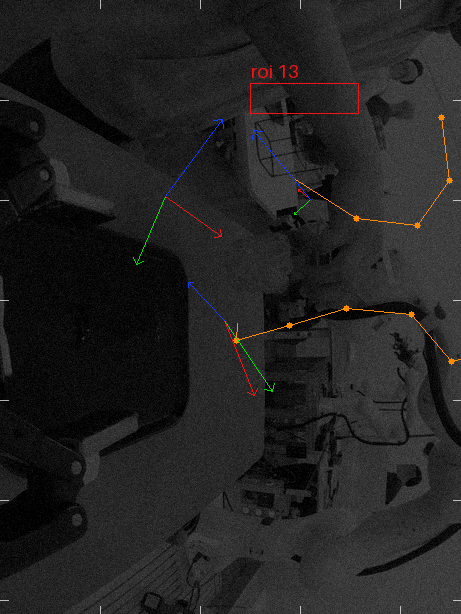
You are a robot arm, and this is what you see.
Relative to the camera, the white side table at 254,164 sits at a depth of 90.3 cm.
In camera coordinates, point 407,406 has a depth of 202.2 cm.
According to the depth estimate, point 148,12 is 32.0 cm from the camera.
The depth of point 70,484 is 9.6 cm.
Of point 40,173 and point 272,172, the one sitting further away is point 272,172.
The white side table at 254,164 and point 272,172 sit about 16.3 cm from each other.
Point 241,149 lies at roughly 87.7 cm from the camera.
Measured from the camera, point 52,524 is 8.1 cm away.
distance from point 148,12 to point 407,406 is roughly 237.9 cm
